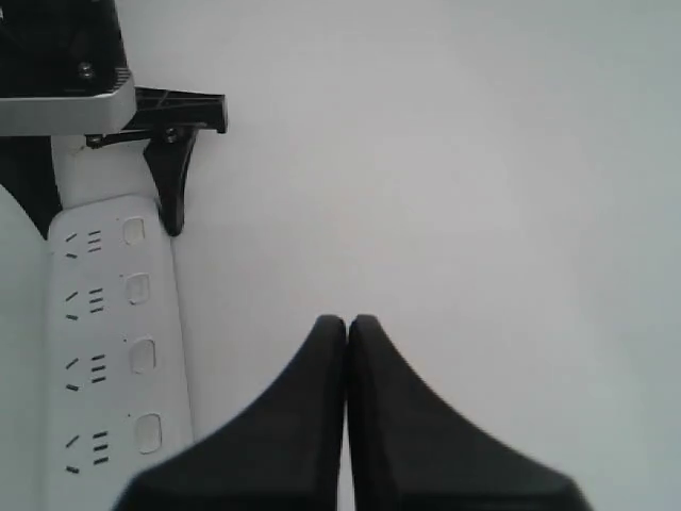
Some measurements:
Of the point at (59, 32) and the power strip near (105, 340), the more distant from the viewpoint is the power strip near (105, 340).
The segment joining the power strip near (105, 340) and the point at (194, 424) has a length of 0.07 m.
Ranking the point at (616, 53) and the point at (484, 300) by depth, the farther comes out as the point at (616, 53).
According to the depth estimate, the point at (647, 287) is 0.33 m from the camera.
